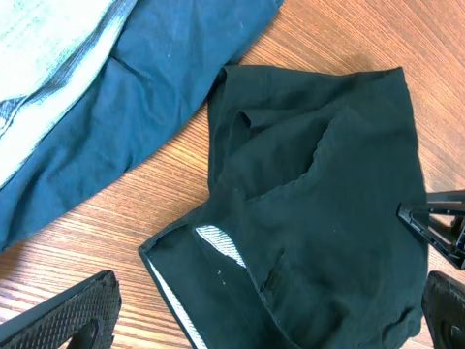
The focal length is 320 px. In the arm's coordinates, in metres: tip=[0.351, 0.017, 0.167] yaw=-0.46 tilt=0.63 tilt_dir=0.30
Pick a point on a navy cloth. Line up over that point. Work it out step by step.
Navy cloth: at (183, 37)
Spot straight below the gripper: (169, 208)
Gap right in the image ≈ 0.007 m
Gap up in the image ≈ 0.131 m
Image right, in the arm's axes = (cos(yaw), sin(yaw)) = (cos(-0.46), sin(-0.46)) = (0.896, -0.444)
Image up, in the arm's axes = (-sin(yaw), cos(yaw)) = (0.444, 0.896)
Move = gap right * image right + gap up * image up = 0.007 * (0.896, -0.444) + 0.131 * (0.444, 0.896) = (0.064, 0.114) m
Goal = tip + move = (0.351, 0.017) + (0.064, 0.114) = (0.415, 0.131) m
Distance to move = sqrt(0.064^2 + 0.114^2) = 0.131 m
Already lined up (within 0.02 m)? 0.131 >= 0.02, so no
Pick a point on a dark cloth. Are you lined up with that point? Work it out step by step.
Dark cloth: at (302, 173)
Spot straight below the gripper: (169, 208)
Gap right in the image ≈ 0.108 m
Gap up in the image ≈ 0.029 m
Image right, in the arm's axes = (cos(yaw), sin(yaw)) = (cos(-0.46), sin(-0.46)) = (0.896, -0.444)
Image up, in the arm's axes = (-sin(yaw), cos(yaw)) = (0.444, 0.896)
Move = gap right * image right + gap up * image up = 0.108 * (0.896, -0.444) + 0.029 * (0.444, 0.896) = (0.110, -0.022) m
Goal = tip + move = (0.351, 0.017) + (0.110, -0.022) = (0.461, -0.005) m
Distance to move = sqrt(0.110^2 + (-0.022)^2) = 0.112 m
Lined up (within 0.02 m)? 0.112 >= 0.02, so no
